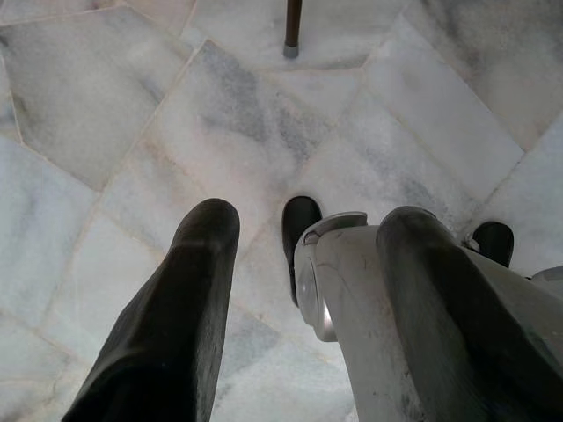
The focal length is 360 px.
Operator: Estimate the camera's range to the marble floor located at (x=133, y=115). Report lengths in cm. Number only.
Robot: 62.1
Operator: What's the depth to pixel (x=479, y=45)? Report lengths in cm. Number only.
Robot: 59.9
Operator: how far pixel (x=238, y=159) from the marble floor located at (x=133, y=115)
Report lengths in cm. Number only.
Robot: 20.2
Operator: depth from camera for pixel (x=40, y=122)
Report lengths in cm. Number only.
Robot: 62.8
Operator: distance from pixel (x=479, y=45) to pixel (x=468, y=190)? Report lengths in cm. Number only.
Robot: 24.8
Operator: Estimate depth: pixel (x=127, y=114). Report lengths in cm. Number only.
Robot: 62.2
